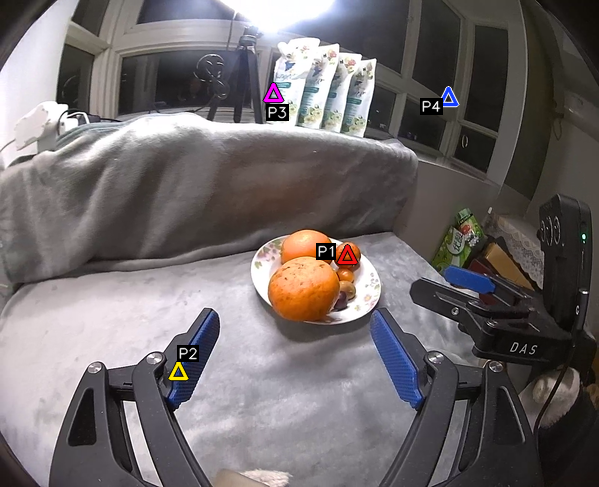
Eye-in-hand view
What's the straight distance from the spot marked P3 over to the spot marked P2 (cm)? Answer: 54.9
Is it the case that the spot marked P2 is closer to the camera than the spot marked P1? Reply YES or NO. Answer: YES
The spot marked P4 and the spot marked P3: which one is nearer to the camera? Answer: spot marked P3
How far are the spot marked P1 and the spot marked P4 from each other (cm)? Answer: 188.0
